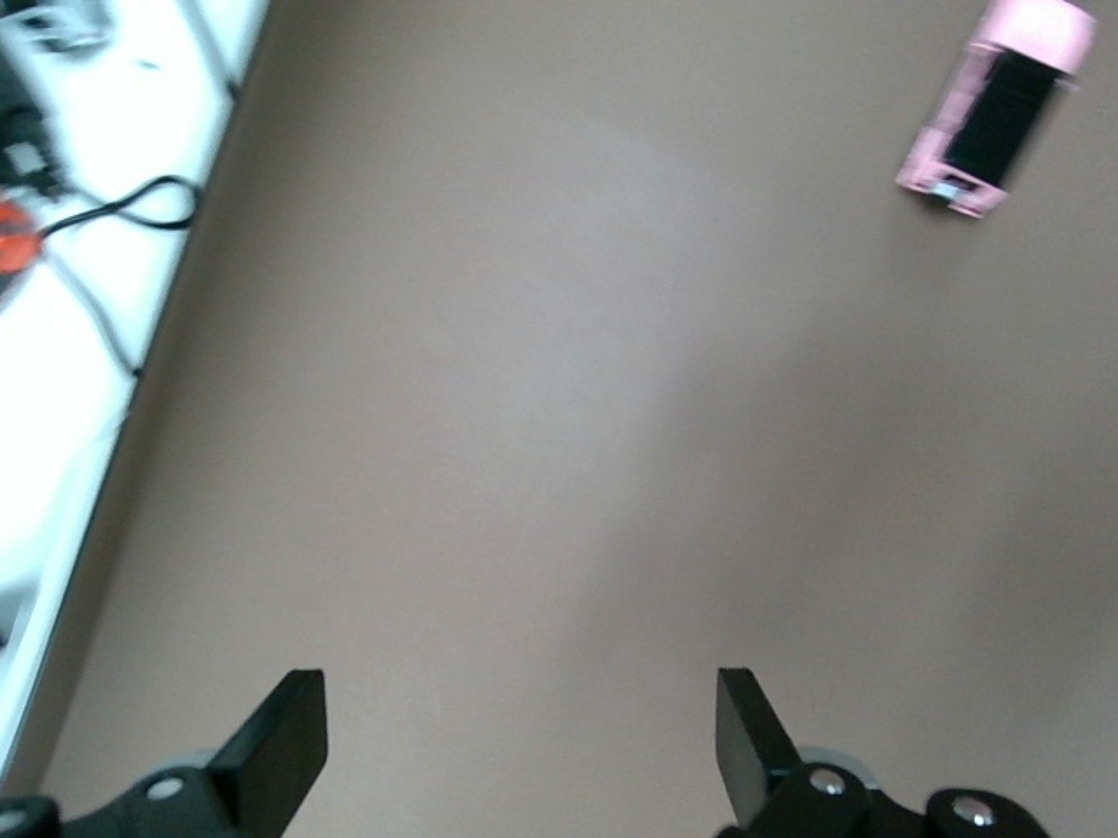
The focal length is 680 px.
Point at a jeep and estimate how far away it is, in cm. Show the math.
Pixel: (993, 109)
Opposite edges: (954, 77), (1038, 123)
Span in pixels = sqrt((1038 - 954)^2 + (123 - 77)^2) = 96 px
Physical span: about 5.8 cm
Distance = focal length * physical span / span in pixels = 680 * 5.8 / 96 = 41.1 cm
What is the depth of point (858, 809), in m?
0.098
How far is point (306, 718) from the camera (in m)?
0.142
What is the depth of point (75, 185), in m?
0.468
